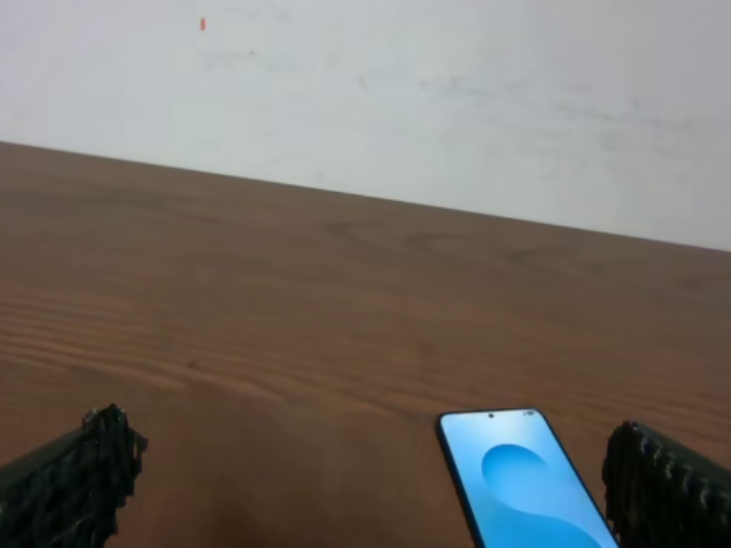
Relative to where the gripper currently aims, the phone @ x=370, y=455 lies 0.0cm to the right and 15.3cm down.
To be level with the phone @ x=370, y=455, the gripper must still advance 14.5cm.
